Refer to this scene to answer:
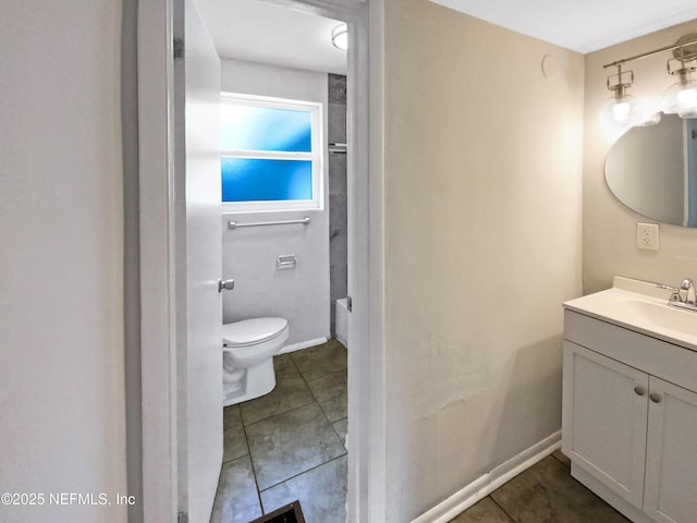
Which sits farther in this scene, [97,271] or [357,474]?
[357,474]

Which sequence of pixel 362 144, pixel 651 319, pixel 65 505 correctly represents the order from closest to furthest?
1. pixel 65 505
2. pixel 362 144
3. pixel 651 319

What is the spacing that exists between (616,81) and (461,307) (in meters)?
1.37

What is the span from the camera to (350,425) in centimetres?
119

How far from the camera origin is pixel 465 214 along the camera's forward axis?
1319mm

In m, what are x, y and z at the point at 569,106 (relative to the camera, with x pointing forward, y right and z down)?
(1.62, 1.12, -0.79)

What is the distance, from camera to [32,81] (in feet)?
2.10

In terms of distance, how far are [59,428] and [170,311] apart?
32 centimetres

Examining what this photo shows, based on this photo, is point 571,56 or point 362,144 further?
point 571,56

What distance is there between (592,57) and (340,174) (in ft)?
5.98

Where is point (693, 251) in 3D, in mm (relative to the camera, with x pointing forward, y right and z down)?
(1396, 1508, -45)

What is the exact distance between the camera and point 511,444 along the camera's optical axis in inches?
62.3

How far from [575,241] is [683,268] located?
0.43 m

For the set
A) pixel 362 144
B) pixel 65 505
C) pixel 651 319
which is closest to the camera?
pixel 65 505

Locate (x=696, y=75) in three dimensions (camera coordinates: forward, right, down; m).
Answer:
(1.29, 1.40, -0.75)

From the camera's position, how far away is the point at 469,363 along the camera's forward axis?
1.40 metres

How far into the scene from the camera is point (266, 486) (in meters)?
1.52

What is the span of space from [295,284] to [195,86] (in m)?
1.90

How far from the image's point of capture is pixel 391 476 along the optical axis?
4.01ft

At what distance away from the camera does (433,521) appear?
1.34 meters

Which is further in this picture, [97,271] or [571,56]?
[571,56]

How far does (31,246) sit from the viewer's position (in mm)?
650

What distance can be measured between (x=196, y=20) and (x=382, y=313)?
1.18 meters
